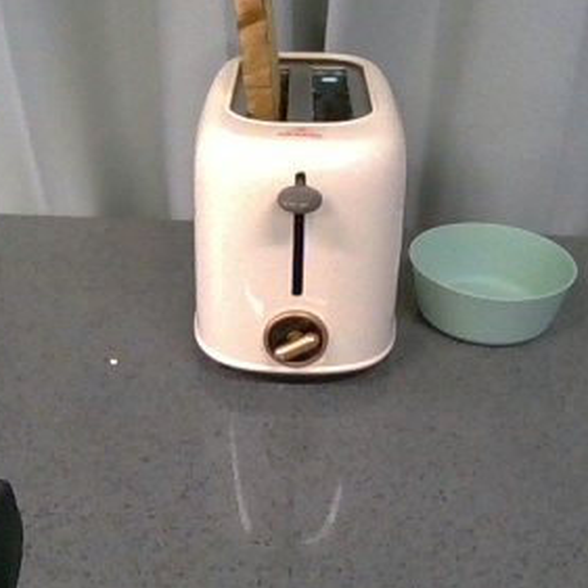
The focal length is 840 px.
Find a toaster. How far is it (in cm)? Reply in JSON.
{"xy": [298, 197], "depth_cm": 44.8}
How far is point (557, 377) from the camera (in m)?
0.562
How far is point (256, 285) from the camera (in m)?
0.502
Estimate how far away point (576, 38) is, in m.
0.656
